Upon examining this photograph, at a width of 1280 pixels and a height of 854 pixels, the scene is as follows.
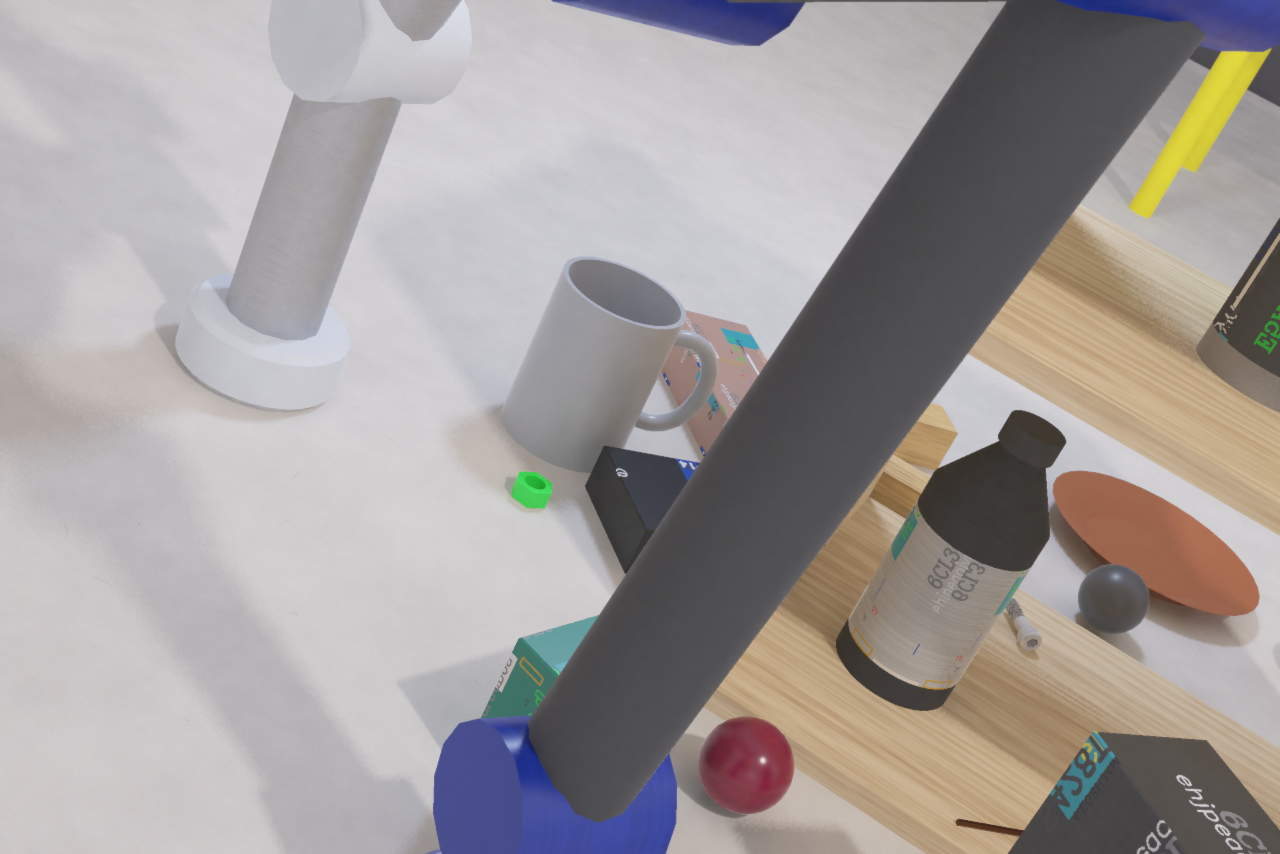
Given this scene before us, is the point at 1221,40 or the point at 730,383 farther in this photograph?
the point at 730,383

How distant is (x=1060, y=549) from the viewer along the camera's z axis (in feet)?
3.700

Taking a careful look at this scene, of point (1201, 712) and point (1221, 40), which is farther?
point (1201, 712)

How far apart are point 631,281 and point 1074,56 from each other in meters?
0.594

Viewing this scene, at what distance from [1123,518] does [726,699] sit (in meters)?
0.500

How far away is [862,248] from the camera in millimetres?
435

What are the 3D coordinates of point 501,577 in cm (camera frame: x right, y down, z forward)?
(-6.8, 7.4, 83.8)

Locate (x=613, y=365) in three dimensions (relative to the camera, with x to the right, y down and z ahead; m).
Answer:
(-0.014, -0.033, 0.921)

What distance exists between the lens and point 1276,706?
3.485ft

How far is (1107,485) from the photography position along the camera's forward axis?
1.212 m

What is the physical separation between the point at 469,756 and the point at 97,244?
0.513 m

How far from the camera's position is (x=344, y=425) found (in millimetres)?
897

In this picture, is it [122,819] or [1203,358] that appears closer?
[122,819]

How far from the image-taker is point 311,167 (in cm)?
82.8

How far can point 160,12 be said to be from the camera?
128.2cm

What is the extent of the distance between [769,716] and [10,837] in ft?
1.171

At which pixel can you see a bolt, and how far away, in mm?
(1023,627), 968 mm

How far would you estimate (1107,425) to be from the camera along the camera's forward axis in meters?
0.696
